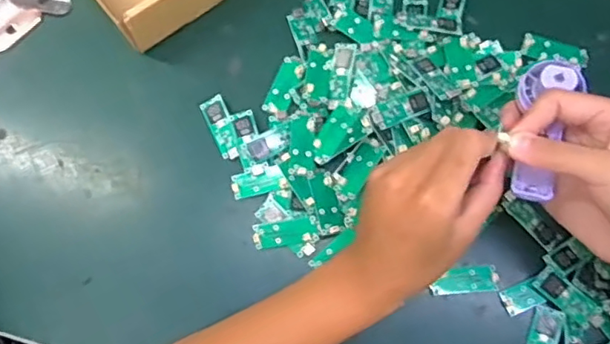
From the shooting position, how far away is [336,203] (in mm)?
409

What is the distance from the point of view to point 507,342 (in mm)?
394

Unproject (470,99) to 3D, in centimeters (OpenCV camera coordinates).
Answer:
(12.5, -5.4, 42.0)

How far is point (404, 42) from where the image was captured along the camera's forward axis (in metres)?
0.446

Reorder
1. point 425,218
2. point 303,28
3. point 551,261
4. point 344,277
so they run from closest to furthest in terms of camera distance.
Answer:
point 425,218
point 344,277
point 551,261
point 303,28

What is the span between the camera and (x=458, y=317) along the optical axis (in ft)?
1.322

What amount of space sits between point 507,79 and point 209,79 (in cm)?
23.2

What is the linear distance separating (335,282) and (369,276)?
24 mm

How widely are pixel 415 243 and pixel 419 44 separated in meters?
0.193

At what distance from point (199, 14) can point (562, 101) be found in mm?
281

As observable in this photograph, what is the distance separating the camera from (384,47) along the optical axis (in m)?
0.441

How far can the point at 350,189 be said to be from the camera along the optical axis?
406mm

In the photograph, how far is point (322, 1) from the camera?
0.450m

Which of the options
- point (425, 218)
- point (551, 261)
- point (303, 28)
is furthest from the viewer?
point (303, 28)

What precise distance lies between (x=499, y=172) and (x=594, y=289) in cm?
13.8

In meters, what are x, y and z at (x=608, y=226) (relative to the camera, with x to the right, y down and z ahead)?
(0.181, 0.033, 0.330)

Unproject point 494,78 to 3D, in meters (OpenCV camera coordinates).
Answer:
(0.144, -0.071, 0.421)

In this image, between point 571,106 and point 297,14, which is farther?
point 297,14

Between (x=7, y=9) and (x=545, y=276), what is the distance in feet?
1.542

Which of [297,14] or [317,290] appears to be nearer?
[317,290]

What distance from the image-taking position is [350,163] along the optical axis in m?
0.417

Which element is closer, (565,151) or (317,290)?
(565,151)

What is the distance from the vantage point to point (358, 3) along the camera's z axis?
454mm
